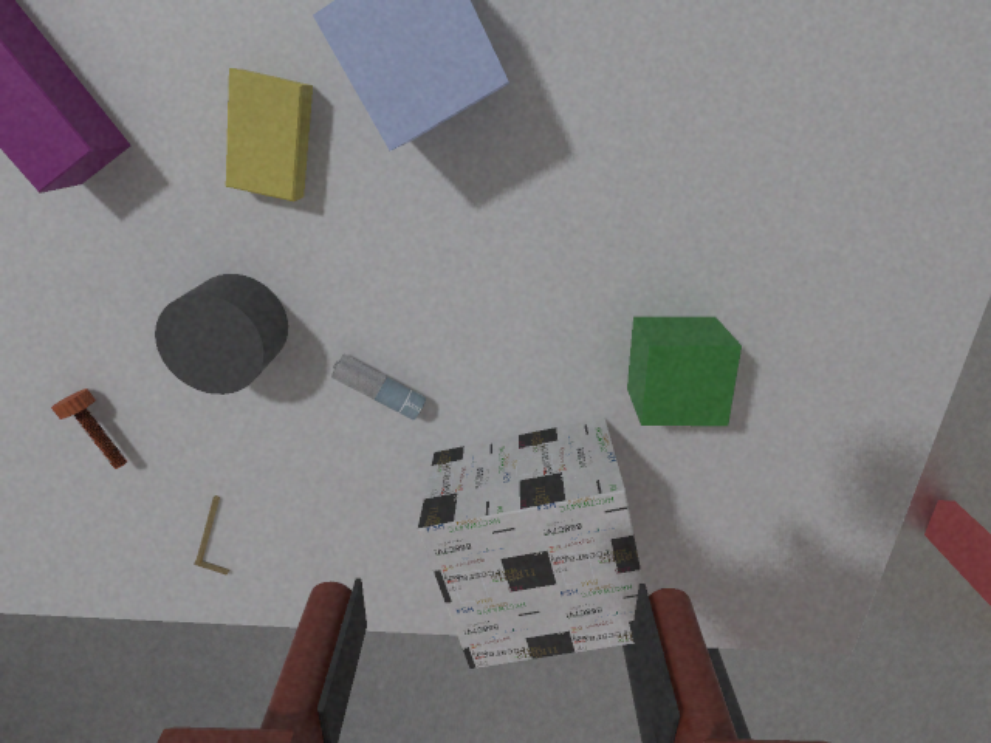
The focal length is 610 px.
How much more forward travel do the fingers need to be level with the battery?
19.0 centimeters
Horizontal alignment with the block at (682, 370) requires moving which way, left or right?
Right
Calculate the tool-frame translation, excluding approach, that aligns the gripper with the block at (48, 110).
19.0 centimeters left; 8.3 centimeters up
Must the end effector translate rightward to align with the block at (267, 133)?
No
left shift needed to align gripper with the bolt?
Yes
